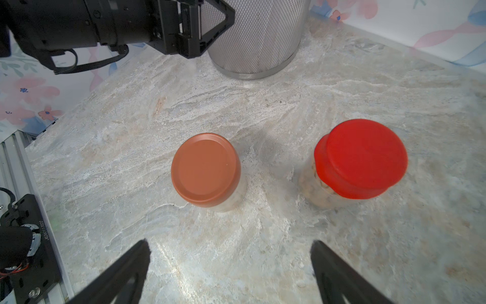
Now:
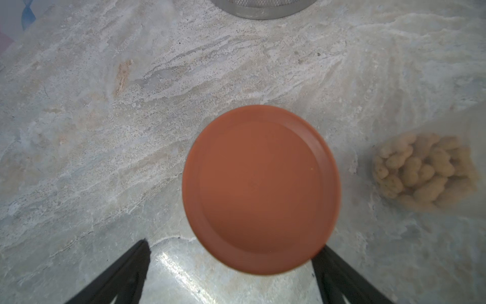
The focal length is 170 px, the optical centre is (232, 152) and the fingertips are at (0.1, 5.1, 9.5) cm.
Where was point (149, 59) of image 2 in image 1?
[176, 97]
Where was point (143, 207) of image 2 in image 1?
[156, 184]
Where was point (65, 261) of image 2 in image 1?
[107, 209]
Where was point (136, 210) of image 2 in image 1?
[151, 185]
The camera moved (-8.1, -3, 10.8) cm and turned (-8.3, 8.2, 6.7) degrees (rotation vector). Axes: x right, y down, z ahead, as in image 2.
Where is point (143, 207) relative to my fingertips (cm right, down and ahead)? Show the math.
In image 1: (156, 184)
Lens distortion: small
Corrected for the turn = (156, 184) rotated by (8.3, -8.2, -6.7) degrees = (130, 171)
Shift in y = 171 - 207 = -36 px
Pixels from centre = 171 - 152 = 19 px
Depth = (focal length * move down - pixels from centre * move ahead) / shift = (170 * (-3) - 19 * 10.8) / (-36) = (-510 - 205.2) / (-36) = -715.2 / (-36) = 19.9 cm
Right of the camera: about -10.3 cm
Down from the camera: about 6.0 cm
From the fingertips = (right, down, depth) - fingertips = (-10.3, 6.0, 19.9) - (0.1, 5.1, 9.5) = (-10.4, 0.9, 10.4) cm
Would the fingertips close on that exact spot? no
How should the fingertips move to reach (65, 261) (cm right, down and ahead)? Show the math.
In image 1: (107, 209)
Lens distortion: small
Corrected for the turn = (107, 209) rotated by (8.3, -8.2, -6.7) degrees = (79, 204)
Shift in y = 204 - 261 = -57 px
Pixels from centre = 204 - 152 = 52 px
Depth = (focal length * move down - pixels from centre * move ahead) / shift = (170 * (-3) - 52 * 10.8) / (-57) = (-510 - 561.6) / (-57) = -1071.6 / (-57) = 18.8 cm
Right of the camera: about -18.5 cm
Down from the camera: about 11.3 cm
From the fingertips = (right, down, depth) - fingertips = (-18.5, 11.3, 18.8) - (0.1, 5.1, 9.5) = (-18.6, 6.2, 9.3) cm
Would the fingertips close on that exact spot? no
